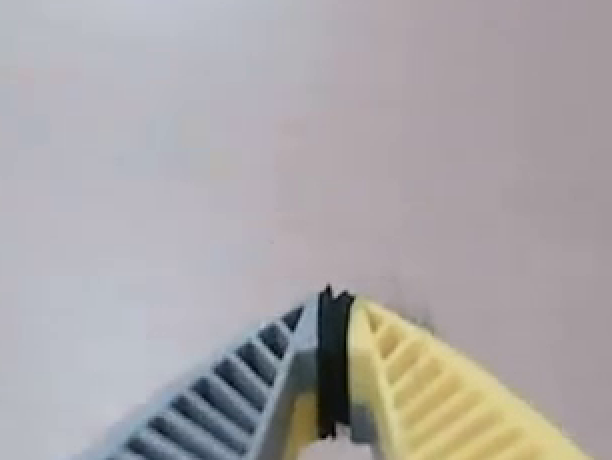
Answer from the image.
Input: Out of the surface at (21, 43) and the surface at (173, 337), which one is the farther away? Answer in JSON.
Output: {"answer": "surface at (21, 43)"}
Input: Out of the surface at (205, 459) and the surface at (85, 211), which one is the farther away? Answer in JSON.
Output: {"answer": "surface at (85, 211)"}
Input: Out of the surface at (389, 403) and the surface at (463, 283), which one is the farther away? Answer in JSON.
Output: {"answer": "surface at (463, 283)"}
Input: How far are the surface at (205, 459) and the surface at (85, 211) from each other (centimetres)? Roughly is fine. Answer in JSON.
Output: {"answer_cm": 35}
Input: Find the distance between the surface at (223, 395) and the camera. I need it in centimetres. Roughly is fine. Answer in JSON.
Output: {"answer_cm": 10}
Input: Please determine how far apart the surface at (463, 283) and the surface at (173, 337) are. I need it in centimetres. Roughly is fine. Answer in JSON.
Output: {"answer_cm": 12}
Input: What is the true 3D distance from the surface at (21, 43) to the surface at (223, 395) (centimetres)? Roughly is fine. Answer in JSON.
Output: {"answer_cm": 45}
